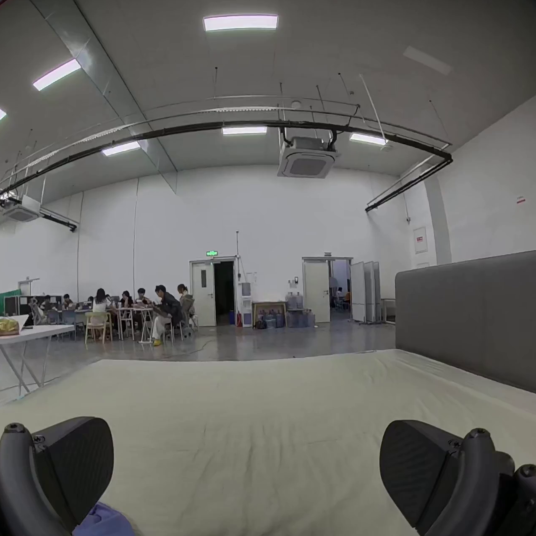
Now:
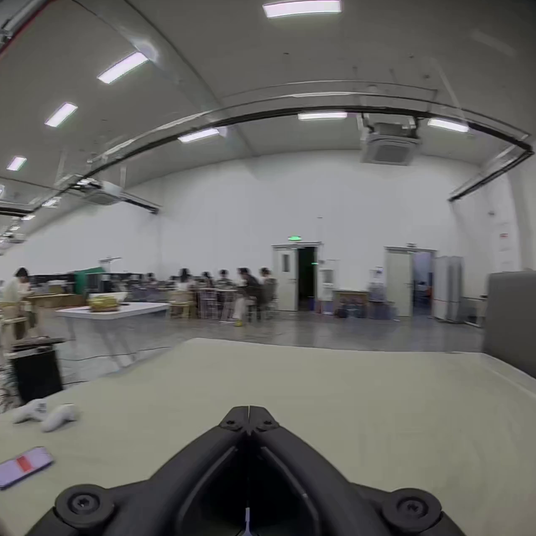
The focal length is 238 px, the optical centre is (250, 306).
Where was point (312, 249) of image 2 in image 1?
[230, 263]
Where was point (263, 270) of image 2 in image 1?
[179, 287]
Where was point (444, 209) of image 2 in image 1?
[360, 218]
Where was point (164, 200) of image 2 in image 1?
[83, 217]
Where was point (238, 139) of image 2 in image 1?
[160, 154]
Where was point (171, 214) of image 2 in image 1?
[89, 231]
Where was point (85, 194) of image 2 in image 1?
[5, 209]
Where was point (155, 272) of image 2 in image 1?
[72, 293]
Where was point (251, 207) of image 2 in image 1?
[168, 223]
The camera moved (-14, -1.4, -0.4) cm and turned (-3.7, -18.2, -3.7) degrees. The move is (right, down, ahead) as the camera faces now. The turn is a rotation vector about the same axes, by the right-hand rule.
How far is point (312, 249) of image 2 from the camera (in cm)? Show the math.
Same point in image 1: (230, 263)
Lens distortion: small
Corrected for the turn = (230, 263) rotated by (3.7, 18.2, 3.7) degrees = (310, 247)
Parallax in x = 310 - 312 = -2 px, too small to triangulate
Depth by eye ~ 736.0 cm
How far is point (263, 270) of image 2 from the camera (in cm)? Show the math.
Same point in image 1: (179, 287)
Lens distortion: small
Corrected for the turn = (179, 287) rotated by (3.7, 18.2, 3.7) degrees = (258, 270)
Parallax in x = 258 - 263 = -5 px, too small to triangulate
Depth by eye ~ 620.8 cm
